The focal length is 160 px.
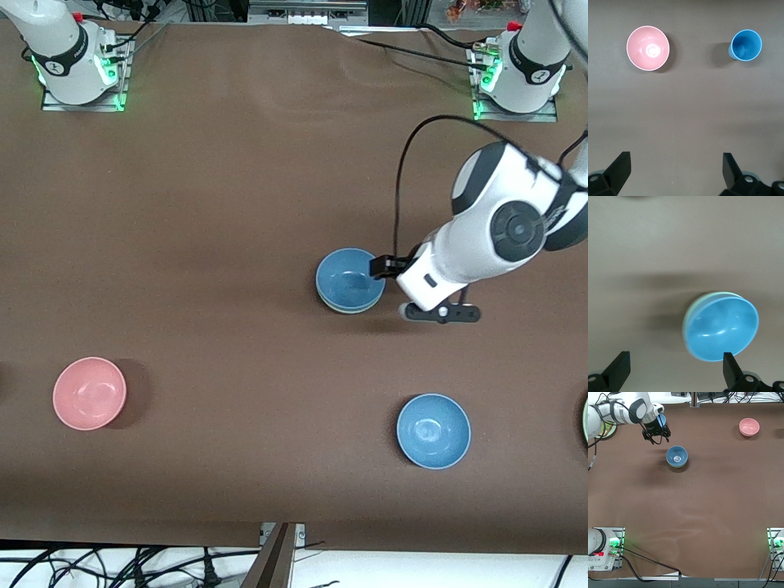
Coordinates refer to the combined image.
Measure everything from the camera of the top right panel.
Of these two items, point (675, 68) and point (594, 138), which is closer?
point (675, 68)

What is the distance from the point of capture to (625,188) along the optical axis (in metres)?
0.64

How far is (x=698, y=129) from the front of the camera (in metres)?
0.58

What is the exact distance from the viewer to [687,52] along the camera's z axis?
538mm

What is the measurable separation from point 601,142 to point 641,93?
254 millimetres

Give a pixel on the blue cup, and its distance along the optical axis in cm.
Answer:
(746, 45), 50.1 cm

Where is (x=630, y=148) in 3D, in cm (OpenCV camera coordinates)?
(-21.4, 19.4, 60.7)

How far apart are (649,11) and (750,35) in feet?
1.10

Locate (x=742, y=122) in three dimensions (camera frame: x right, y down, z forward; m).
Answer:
(0.202, 0.087, 0.563)

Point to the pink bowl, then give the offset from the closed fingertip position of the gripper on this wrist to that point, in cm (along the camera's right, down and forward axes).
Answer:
[647, 48], offset (-12.1, -22.8, 37.0)

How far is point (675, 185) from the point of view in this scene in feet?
2.04

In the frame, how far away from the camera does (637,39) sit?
0.51 meters

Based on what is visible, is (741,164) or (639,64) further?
(741,164)

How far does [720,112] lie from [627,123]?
34.6cm

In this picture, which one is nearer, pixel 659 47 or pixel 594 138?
pixel 659 47

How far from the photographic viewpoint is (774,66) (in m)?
0.53

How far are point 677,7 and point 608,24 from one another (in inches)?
9.60

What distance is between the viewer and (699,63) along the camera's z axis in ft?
1.78

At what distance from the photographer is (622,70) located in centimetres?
56.3
